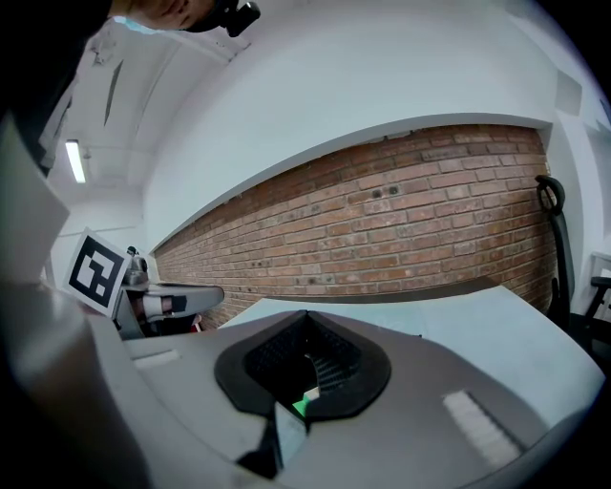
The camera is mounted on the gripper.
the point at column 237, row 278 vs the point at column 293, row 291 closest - The point at column 293, row 291.
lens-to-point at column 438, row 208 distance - 454 mm.
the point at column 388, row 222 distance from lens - 551 mm.
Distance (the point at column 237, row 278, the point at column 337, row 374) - 1105 mm.
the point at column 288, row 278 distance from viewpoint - 798 mm.
